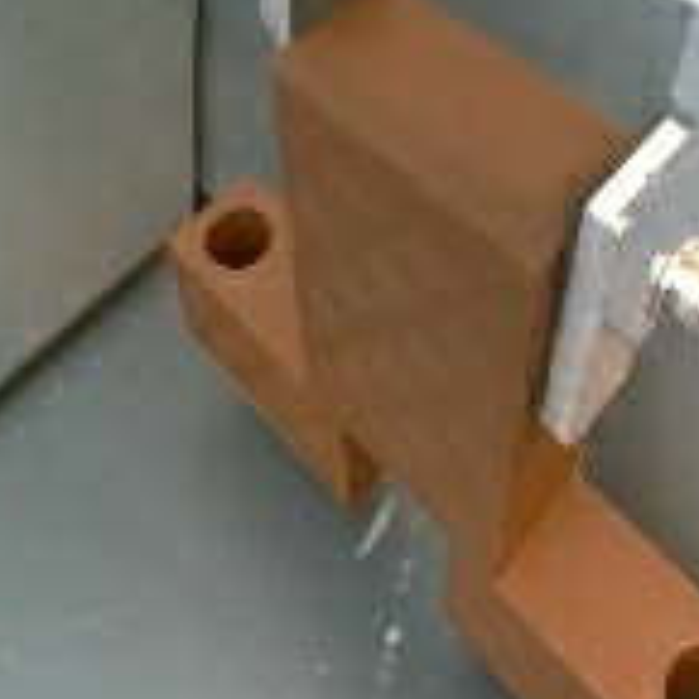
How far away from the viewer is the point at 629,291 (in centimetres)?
11.1

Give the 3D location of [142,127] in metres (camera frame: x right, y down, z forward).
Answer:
(-0.074, -0.060, 0.281)

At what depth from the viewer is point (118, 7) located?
0.913 ft

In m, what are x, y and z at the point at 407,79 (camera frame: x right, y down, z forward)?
(0.011, -0.037, 0.142)

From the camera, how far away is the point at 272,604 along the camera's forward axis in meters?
0.210

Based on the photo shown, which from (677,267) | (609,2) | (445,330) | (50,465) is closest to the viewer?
(677,267)

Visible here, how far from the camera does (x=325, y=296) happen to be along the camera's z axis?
169 millimetres

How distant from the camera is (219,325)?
0.755ft

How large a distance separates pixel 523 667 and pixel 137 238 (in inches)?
6.96

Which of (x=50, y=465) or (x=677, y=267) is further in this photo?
(x=50, y=465)

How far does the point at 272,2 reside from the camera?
0.152 metres

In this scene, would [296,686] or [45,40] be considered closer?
[296,686]

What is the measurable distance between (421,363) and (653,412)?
0.306 ft

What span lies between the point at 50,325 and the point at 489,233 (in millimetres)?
184

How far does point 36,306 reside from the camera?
25.6cm

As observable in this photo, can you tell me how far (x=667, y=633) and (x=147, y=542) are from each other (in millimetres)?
144

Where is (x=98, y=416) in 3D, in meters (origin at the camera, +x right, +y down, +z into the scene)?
(-0.081, 0.017, 0.248)

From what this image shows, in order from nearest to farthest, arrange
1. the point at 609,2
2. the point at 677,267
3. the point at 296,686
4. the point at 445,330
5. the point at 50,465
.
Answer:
1. the point at 677,267
2. the point at 445,330
3. the point at 296,686
4. the point at 609,2
5. the point at 50,465

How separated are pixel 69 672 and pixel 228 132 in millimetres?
155

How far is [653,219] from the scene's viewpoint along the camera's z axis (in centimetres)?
10.6

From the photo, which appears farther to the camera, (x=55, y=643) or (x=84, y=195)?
(x=84, y=195)

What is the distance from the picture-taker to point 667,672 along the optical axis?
0.158 m

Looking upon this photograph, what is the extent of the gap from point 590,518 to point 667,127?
88mm
